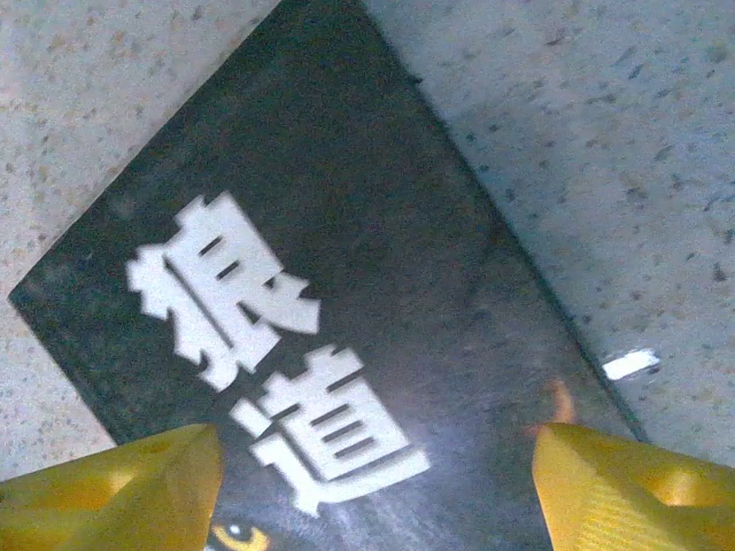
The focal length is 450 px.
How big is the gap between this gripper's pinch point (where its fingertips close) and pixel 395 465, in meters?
0.034

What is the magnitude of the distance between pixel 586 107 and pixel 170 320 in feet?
0.396

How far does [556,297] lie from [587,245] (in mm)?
15

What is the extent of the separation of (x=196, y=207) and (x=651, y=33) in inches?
4.36

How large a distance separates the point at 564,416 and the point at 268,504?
0.093 meters

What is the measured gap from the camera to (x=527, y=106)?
10.5 cm

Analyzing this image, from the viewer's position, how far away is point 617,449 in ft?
0.251

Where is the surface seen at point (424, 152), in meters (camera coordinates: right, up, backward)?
(0.012, 0.027, -0.095)

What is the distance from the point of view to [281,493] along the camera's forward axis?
0.136m

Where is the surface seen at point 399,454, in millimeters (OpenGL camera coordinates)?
(8, -47, -120)

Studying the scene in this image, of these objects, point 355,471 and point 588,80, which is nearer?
point 588,80

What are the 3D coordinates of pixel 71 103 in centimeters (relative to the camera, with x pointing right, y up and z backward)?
(-9.0, 5.3, -13.5)

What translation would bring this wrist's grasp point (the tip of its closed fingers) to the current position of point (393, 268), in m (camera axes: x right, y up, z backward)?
(0.004, 0.037, -0.012)

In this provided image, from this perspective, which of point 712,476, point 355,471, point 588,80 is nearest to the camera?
point 712,476

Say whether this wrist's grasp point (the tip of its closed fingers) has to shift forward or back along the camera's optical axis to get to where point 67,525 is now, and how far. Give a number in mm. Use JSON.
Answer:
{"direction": "back", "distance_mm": 36}

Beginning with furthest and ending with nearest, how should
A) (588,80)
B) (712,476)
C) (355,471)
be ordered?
(355,471) > (588,80) > (712,476)

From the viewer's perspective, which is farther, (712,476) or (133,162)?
(133,162)

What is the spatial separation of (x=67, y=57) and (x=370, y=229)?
0.107 m

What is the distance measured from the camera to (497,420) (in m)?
0.110

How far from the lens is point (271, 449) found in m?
0.132

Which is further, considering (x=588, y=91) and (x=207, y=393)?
(x=207, y=393)

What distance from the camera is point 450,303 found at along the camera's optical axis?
0.104 meters

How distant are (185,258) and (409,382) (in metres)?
0.067

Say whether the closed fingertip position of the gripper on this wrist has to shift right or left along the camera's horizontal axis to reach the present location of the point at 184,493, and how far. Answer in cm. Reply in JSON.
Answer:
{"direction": "left", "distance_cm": 3.3}

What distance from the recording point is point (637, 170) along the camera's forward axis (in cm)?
10.2

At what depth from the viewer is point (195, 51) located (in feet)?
0.396

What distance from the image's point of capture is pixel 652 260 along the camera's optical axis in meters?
0.107
